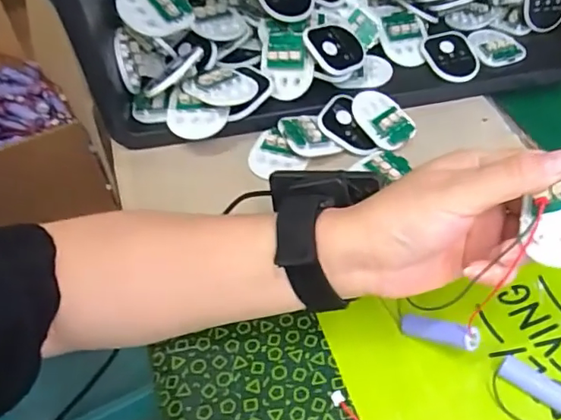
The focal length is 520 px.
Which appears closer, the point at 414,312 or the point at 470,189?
the point at 470,189

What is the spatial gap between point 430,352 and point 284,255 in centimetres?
13.0

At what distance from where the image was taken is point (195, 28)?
1.574 feet

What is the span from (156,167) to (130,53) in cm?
10.4

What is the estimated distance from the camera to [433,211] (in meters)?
0.24

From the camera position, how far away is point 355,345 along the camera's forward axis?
13.31 inches

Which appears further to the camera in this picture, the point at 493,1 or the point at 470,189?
the point at 493,1

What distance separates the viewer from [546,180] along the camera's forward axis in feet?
0.75

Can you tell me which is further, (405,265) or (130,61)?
(130,61)

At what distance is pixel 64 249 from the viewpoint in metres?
0.34

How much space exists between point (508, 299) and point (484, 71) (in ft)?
0.83

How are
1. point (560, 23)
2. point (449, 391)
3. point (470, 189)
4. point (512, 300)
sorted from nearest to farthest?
point (470, 189) < point (449, 391) < point (512, 300) < point (560, 23)

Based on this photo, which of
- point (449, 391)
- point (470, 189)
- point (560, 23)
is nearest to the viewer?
point (470, 189)

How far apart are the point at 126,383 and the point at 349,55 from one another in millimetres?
746

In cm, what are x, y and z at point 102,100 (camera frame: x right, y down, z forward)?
(-12.9, -8.3, 43.0)

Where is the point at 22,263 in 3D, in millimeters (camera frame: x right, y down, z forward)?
(-137, 29, 323)

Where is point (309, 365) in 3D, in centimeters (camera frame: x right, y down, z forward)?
(2.0, 9.6, 32.7)

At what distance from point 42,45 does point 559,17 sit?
0.68 metres

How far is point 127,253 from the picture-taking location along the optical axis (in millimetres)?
322

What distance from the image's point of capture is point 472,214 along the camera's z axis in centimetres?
24.0

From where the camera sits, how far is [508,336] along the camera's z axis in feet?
1.06

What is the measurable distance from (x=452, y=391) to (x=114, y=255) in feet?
0.70

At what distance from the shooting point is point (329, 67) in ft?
1.49
